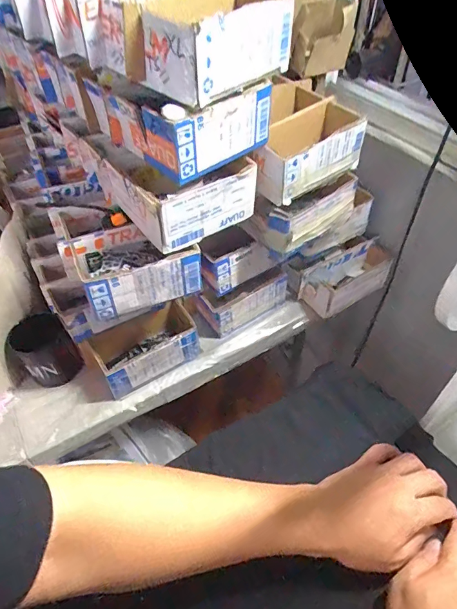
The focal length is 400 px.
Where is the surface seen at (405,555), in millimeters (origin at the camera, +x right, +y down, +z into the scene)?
(156, 221, 349)

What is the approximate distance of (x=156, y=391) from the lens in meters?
0.66

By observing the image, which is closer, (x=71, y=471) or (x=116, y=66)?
(x=71, y=471)

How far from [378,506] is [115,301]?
0.37 meters

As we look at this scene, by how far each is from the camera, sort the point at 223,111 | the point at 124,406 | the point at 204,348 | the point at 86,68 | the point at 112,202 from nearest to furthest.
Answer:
1. the point at 223,111
2. the point at 86,68
3. the point at 112,202
4. the point at 124,406
5. the point at 204,348

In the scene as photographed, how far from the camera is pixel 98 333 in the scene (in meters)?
0.64

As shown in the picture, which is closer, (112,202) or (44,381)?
(112,202)

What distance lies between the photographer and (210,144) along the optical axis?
1.523 ft

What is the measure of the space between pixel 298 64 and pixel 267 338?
0.46m

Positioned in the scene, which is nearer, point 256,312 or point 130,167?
point 130,167

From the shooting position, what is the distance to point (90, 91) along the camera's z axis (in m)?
0.51

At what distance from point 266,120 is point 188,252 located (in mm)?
193

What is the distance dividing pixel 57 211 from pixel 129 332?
22.0 cm

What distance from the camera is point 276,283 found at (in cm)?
71.0

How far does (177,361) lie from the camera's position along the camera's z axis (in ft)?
2.20

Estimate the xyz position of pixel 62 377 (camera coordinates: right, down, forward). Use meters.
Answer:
(-0.271, 0.120, 0.663)

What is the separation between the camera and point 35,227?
686 millimetres

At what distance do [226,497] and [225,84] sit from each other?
407mm

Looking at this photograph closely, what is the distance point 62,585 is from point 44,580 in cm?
1.4

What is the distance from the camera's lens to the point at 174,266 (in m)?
0.53

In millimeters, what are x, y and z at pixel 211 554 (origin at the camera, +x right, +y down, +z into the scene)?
(-13, 193, 310)

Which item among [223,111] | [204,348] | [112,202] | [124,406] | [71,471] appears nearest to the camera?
[71,471]

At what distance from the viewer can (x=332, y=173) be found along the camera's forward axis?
59.0cm
